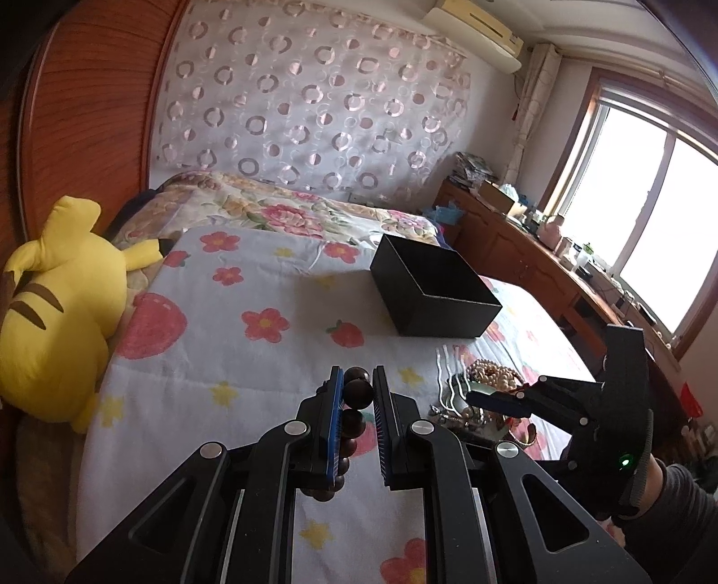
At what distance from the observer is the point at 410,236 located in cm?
129.5

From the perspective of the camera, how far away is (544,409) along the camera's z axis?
16.9 centimetres

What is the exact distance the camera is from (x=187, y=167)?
1.554m

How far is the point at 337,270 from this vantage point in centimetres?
35.1

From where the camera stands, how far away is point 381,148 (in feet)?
6.098

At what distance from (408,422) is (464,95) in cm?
246.0

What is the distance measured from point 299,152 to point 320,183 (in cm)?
29.9

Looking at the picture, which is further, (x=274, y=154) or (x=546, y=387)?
(x=274, y=154)

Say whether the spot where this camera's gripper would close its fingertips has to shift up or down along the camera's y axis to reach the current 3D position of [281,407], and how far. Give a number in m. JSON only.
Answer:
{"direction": "down", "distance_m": 0.039}

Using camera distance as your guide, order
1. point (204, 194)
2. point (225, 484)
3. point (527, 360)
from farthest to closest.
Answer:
point (204, 194) > point (527, 360) > point (225, 484)

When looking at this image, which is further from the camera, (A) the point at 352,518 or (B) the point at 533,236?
(B) the point at 533,236

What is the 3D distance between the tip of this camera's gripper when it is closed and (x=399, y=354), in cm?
14.5

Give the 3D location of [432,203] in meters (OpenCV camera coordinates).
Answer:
(0.650, -0.902, 2.260)

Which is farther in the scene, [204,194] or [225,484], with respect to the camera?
[204,194]

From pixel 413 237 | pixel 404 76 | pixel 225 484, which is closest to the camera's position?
pixel 225 484

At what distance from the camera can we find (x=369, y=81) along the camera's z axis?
4.843 ft

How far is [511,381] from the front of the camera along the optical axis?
271 millimetres

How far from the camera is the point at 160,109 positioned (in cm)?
118.0

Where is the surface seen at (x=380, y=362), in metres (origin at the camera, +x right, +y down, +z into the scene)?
(0.021, 0.053, 0.253)

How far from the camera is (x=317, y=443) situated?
0.245 feet

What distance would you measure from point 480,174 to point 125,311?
234.6 cm

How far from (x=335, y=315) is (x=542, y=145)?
7.705 feet

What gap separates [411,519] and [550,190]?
88.71 inches

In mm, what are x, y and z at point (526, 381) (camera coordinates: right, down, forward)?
(217, 97, 300)

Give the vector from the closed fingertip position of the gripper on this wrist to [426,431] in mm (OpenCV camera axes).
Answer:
(21, 4, -54)

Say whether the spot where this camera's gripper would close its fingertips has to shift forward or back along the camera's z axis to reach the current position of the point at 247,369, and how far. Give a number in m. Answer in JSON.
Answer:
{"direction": "forward", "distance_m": 0.068}

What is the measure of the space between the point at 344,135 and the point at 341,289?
6.155 ft
